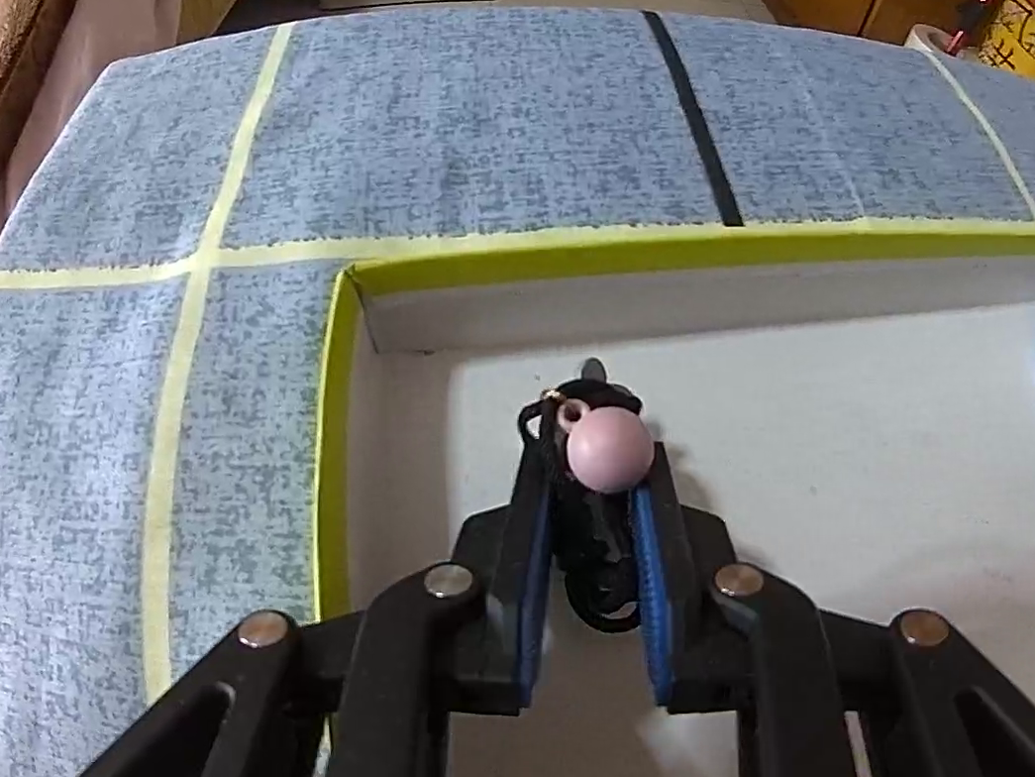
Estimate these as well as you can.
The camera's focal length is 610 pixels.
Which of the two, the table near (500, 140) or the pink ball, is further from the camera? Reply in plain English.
It's the table.
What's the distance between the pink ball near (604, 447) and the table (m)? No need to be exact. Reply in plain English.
It's about 0.12 m.
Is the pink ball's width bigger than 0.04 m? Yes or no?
no
